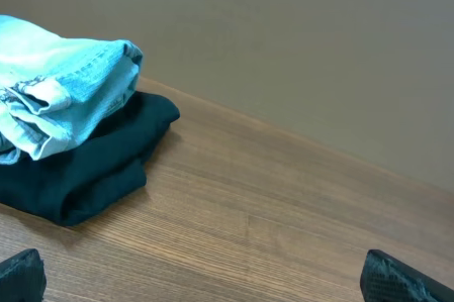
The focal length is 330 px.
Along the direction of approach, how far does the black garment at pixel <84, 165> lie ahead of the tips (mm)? Approximately 188 millimeters.
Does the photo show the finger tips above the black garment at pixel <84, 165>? No.
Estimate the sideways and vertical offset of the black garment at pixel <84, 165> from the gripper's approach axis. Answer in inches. It's 4.3 inches left and 2.7 inches down in the gripper's frame.
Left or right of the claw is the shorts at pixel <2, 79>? It's left for the shorts at pixel <2, 79>.
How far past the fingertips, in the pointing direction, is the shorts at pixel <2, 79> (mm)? 203 millimeters in the pointing direction.
